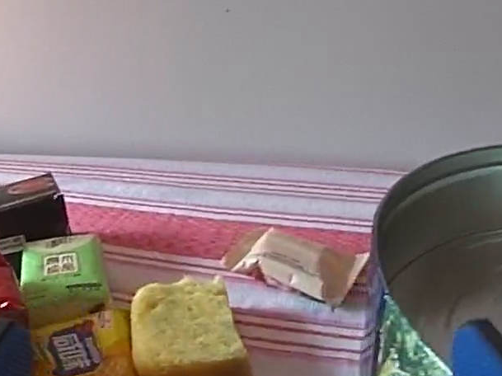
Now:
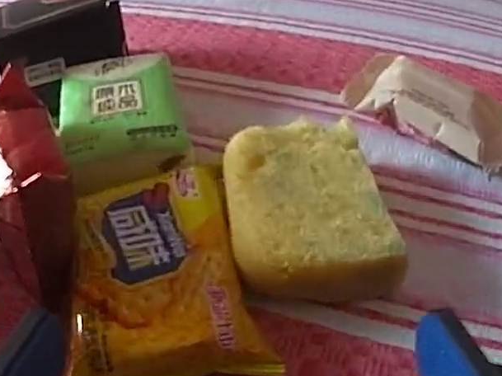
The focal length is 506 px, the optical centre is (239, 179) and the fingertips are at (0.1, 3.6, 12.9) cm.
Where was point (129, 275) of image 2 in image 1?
[64, 373]
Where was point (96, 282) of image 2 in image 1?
out of view
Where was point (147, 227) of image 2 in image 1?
[77, 346]
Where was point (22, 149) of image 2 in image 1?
out of view
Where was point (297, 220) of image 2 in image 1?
[173, 339]
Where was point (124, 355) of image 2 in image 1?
out of view
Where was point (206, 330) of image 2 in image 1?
out of view
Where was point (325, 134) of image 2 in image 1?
[201, 287]
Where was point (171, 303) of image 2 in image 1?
out of view
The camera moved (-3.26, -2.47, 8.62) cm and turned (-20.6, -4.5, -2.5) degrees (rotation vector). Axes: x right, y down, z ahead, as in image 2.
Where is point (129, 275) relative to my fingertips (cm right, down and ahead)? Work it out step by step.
Same point in image 1: (64, 373)
Lens distortion: too large to triangulate
Estimated depth: about 14.3 cm
Right of the camera = (x - centre x) * depth / focal length = (129 - 239) * 14.3 / 506 = -3.1 cm
Down from the camera = (y - centre y) * depth / focal length = (275 - 179) * 14.3 / 506 = 2.7 cm
From the fingertips = (right, down, depth) - fingertips = (-3.1, 2.7, 14.3) - (0.1, 3.6, 12.9) = (-3.2, -0.9, 1.4) cm
Is that point where the fingertips would close? no
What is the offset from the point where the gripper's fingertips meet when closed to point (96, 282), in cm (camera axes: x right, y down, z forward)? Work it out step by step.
Same point in image 1: out of view, so can't triangulate
Estimated depth: about 14.1 cm
Right of the camera: about -4.2 cm
Down from the camera: about 3.0 cm
From the fingertips = (right, down, depth) - fingertips = (-4.2, 3.0, 14.1) - (0.1, 3.6, 12.9) = (-4.3, -0.6, 1.2) cm
Is that point where the fingertips would close? maybe
